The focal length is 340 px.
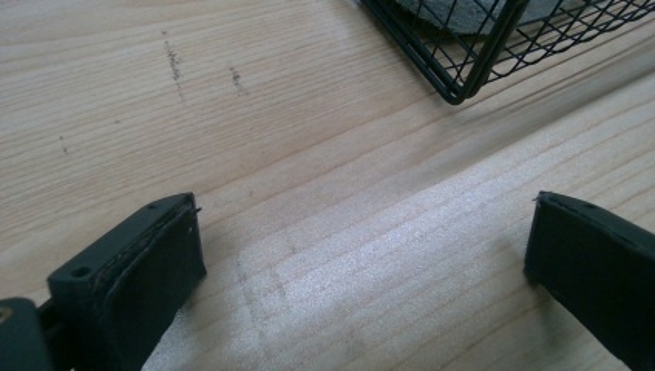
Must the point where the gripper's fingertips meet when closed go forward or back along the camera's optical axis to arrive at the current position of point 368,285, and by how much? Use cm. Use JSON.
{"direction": "back", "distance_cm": 1.7}

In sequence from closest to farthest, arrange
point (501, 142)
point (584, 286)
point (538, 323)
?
point (584, 286) → point (538, 323) → point (501, 142)

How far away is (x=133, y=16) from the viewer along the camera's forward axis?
0.14 meters

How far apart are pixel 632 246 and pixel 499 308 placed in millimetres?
40

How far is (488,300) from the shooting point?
9.4cm

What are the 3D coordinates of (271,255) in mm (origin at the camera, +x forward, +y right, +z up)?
(99, -16, -21)

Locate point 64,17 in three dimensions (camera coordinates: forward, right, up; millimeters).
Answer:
(144, -113, 72)

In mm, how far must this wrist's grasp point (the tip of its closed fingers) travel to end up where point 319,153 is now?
22

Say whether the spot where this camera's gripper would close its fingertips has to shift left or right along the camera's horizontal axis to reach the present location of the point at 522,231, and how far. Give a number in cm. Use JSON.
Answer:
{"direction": "right", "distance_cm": 5.0}

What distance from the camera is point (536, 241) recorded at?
0.272ft

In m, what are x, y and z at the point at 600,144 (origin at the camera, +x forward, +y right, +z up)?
(0.116, 0.096, 0.014)

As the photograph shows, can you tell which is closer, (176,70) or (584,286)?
(584,286)

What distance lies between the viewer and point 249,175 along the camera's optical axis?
110 millimetres

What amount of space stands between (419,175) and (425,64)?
0.05 m

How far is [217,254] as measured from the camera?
0.10 m

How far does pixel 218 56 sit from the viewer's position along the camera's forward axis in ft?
0.44

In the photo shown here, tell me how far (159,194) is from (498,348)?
0.11 metres

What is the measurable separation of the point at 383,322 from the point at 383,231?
0.03m

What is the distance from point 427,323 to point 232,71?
0.366 ft

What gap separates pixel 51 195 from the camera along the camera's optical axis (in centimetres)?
10.7

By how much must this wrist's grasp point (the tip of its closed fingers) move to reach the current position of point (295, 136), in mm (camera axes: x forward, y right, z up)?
(5, -21, 23)

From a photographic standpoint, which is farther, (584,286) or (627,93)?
(627,93)

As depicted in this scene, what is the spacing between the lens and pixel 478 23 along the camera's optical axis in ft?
0.44

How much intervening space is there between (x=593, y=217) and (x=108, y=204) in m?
0.13

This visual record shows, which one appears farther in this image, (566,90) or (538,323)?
(566,90)

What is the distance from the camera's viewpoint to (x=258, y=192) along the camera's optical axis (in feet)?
0.35

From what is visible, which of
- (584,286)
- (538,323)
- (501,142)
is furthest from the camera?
(501,142)
